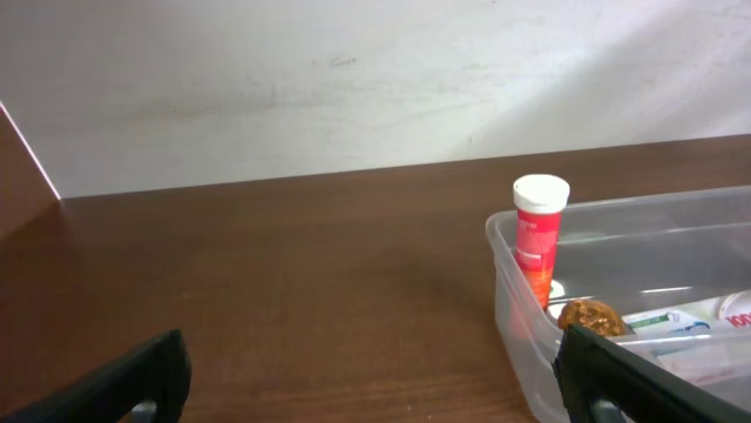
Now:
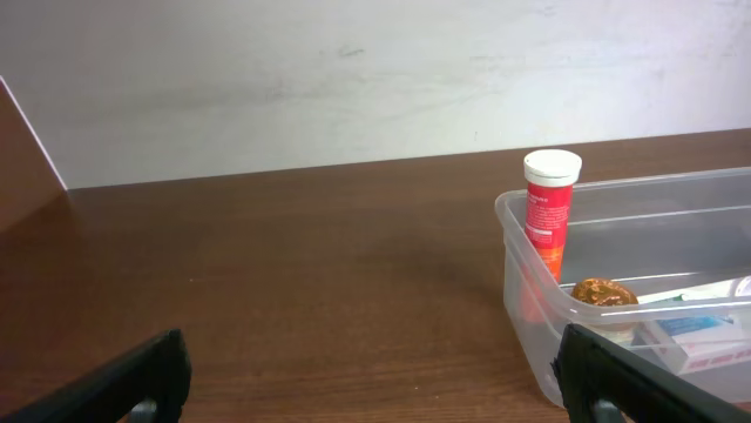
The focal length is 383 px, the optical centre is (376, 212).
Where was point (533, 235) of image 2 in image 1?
[522, 258]
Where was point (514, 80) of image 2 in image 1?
[507, 88]
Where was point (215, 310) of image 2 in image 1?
[210, 327]
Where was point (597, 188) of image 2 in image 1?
[588, 208]
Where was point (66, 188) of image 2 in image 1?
[59, 197]
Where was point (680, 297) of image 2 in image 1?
[666, 316]
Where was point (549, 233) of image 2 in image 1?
[538, 256]
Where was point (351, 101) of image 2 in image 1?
[345, 110]
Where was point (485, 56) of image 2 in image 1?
[478, 65]
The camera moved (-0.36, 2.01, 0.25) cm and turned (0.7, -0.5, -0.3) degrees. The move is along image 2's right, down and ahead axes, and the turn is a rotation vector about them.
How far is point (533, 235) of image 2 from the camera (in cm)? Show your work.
In image 1: (522, 258)
Lens distortion: small
Without the rotation = (522, 258) rotated by (-0.7, 0.5, 0.3) degrees = (526, 264)
Shift in y = 264 - 235 = 29 px
Pixels from centre = 264 - 212 = 52 px
Depth = (focal length · move down - pixels from centre · move ahead) / shift = (383 · 2.01 - 52 · 0.25) / 29 = (769.83 - 13) / 29 = 756.83 / 29 = 26.1 cm
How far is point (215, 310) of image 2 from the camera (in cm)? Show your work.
In image 1: (210, 327)
Lens distortion: small
Without the rotation = (210, 327) rotated by (-0.7, 0.5, 0.3) degrees = (213, 331)
Shift in y = 331 - 310 = 21 px
Pixels from centre = 331 - 212 = 119 px
Depth = (focal length · move down - pixels from centre · move ahead) / shift = (383 · 2.01 - 119 · 0.25) / 21 = (769.83 - 29.75) / 21 = 740.08 / 21 = 35.2 cm
